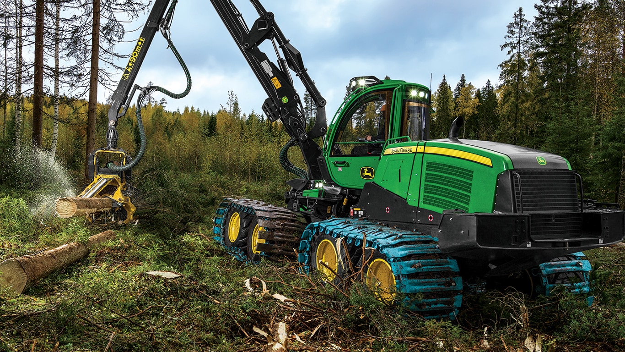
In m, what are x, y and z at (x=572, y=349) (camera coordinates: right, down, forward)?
(2.32, 1.55, 3.91)

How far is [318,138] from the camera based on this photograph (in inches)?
321

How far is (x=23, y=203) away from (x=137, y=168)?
7.40m

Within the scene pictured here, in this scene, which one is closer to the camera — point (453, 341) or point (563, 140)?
point (453, 341)

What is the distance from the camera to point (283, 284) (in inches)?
216

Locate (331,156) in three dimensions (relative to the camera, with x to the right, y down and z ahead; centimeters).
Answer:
(30, -32, 703)

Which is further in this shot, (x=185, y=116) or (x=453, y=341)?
(x=185, y=116)

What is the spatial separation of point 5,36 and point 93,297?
14.2 metres

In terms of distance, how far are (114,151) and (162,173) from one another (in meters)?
3.37

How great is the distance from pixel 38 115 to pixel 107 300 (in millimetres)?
12192

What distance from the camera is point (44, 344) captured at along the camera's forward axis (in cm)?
323

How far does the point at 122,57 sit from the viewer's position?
1475 centimetres

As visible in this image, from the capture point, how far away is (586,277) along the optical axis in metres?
5.23

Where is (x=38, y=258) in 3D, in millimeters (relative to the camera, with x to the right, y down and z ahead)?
(-3210, 967, 5141)

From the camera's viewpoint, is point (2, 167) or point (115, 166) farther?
point (2, 167)

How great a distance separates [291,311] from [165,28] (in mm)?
6913

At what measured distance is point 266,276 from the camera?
5.88 metres

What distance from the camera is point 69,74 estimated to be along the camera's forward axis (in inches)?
572

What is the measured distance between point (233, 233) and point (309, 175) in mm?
2103

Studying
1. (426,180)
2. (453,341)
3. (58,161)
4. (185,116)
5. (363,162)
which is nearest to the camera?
(453,341)

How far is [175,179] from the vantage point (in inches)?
520

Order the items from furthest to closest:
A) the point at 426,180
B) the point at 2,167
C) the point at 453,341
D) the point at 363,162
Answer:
the point at 2,167 → the point at 363,162 → the point at 426,180 → the point at 453,341

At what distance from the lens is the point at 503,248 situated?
145 inches
